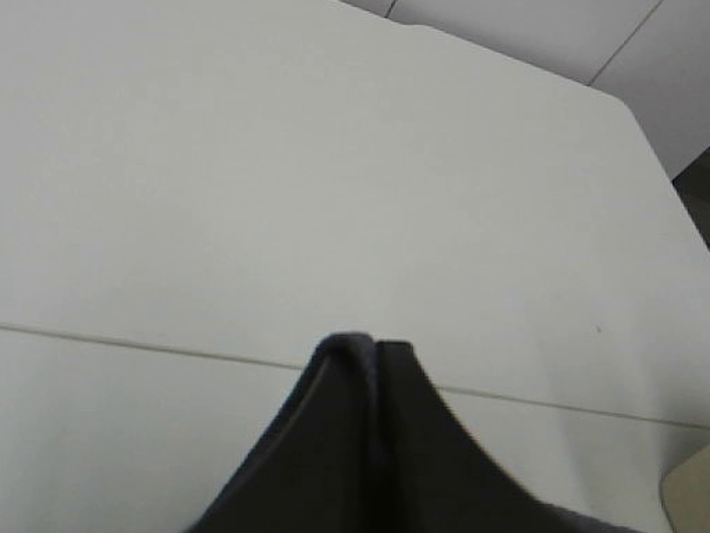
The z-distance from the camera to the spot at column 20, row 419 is 0.428 m.
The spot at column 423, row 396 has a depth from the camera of 0.098 m.
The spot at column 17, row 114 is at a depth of 0.564 m.
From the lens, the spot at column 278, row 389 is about 0.517 m away.
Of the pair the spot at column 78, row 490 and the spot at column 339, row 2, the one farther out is the spot at column 339, row 2.
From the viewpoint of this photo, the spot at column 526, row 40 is 1.050 m away.
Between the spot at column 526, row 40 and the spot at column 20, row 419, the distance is 0.898 m.
